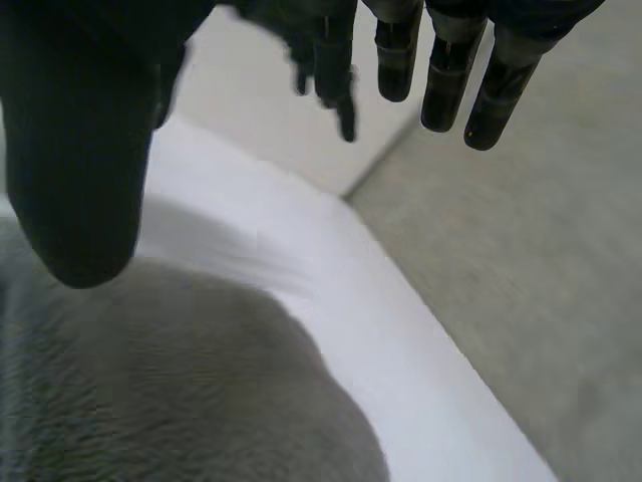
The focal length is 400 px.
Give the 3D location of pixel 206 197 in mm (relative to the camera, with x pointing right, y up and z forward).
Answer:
(-143, 52, 510)

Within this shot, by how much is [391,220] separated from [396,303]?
0.823 ft

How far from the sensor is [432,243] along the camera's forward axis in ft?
2.524

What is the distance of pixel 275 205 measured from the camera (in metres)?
0.643

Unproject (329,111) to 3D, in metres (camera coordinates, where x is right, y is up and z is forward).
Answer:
(0.024, 0.249, 0.782)

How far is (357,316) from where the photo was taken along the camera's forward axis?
1.735 feet

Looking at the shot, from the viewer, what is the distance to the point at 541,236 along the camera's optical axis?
25.05 inches

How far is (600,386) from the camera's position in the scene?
0.532 metres

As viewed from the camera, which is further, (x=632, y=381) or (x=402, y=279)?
(x=402, y=279)

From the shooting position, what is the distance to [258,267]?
462 millimetres

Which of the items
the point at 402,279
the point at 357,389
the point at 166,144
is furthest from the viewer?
the point at 402,279

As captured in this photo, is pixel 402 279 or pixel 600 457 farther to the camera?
pixel 402 279

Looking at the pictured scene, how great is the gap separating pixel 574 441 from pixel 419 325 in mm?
253

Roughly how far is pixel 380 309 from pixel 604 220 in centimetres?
35.8

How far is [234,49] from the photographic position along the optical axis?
64.0 cm

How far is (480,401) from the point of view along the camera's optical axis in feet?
1.868

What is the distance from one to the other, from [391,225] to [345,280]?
297 mm

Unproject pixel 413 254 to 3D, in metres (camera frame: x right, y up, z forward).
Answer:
(0.192, -0.034, 0.791)

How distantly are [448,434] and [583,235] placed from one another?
14.59 inches

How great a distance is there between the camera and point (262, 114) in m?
0.735

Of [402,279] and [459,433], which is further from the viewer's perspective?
[402,279]

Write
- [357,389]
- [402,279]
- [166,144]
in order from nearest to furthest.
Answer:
[357,389]
[166,144]
[402,279]

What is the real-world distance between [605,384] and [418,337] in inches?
9.85
